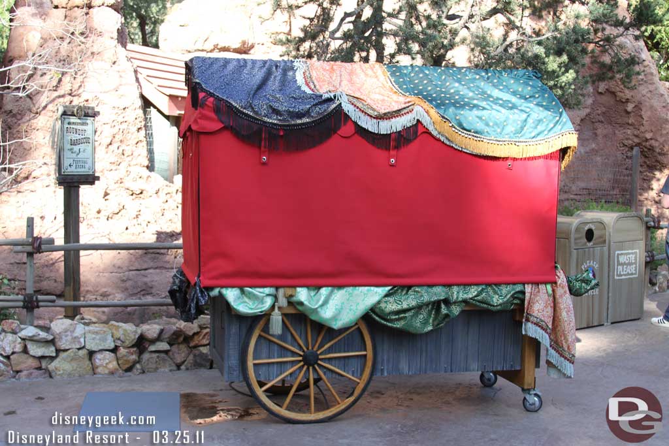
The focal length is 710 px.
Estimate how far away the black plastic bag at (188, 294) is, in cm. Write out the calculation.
Edges: (174, 273), (203, 314)
Actual size ≈ 35.9 cm
Size in the image = √((203 - 174)² + (314 - 273)²) = 50 px
Depth = focal length · actual size / size in the image = 710 · 35.9 / 50 = 509.8 cm
